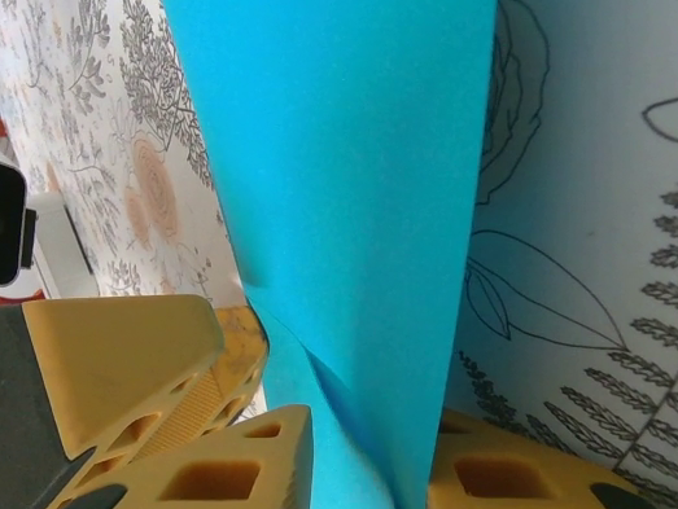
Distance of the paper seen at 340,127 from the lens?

The depth is 82mm.

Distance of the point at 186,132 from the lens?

The depth is 152mm.

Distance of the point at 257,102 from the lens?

The depth is 99mm.

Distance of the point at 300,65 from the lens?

The depth is 84mm.

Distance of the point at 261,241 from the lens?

The depth is 119mm.

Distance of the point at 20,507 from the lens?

The depth is 103mm.

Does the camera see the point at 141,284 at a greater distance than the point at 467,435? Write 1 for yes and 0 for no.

1

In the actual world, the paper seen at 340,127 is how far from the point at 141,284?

Roughly 213mm in a straight line.

